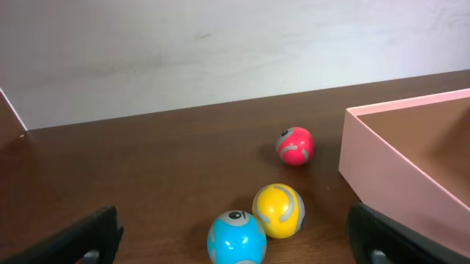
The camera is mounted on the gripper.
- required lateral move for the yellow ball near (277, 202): Right
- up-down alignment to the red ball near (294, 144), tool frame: 9.7cm down
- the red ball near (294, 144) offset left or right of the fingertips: 8.6cm right
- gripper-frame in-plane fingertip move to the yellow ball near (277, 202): 4.4cm right; 10.4cm down
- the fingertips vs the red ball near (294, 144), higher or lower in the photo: Lower
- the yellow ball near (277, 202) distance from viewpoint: 25.0cm
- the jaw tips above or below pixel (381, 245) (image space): Above
